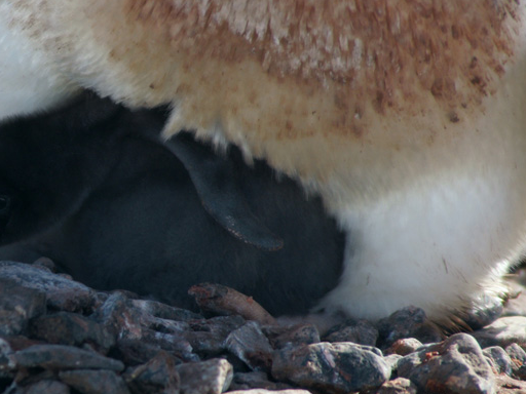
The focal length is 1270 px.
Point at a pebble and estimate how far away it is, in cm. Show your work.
Pixel: (331, 366)
Endpoints: (272, 363), (390, 370)
Size in pixels = √((390 − 272)² + (370 − 363)²) = 118 px
Real size ≈ 4.2 cm
Distance = focal length × real size / size in pixels = 1270 × 4.2 / 118 = 45.2 cm
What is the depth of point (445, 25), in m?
0.514
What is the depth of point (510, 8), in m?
0.515
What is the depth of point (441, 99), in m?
0.527
